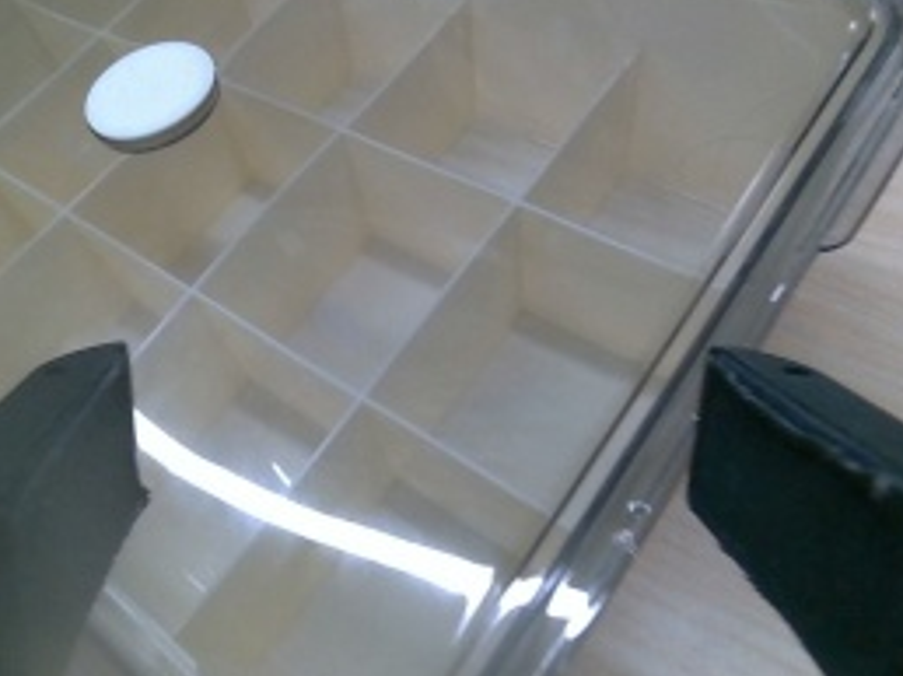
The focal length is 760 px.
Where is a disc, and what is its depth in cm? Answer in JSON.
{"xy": [152, 92], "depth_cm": 19.0}
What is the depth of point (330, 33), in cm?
26.7
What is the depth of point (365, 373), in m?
0.224
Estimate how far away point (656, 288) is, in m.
0.176
